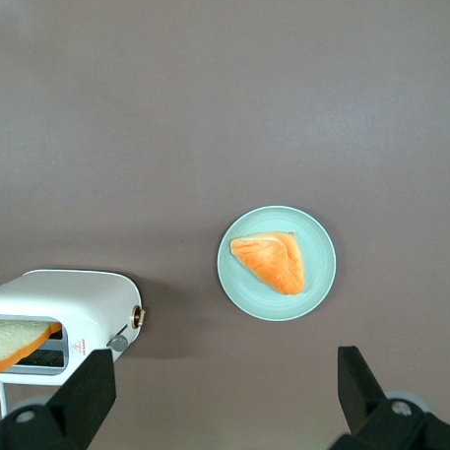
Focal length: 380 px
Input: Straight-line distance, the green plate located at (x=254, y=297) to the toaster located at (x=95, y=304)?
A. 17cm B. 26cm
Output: B
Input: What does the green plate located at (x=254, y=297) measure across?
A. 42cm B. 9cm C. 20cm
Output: C
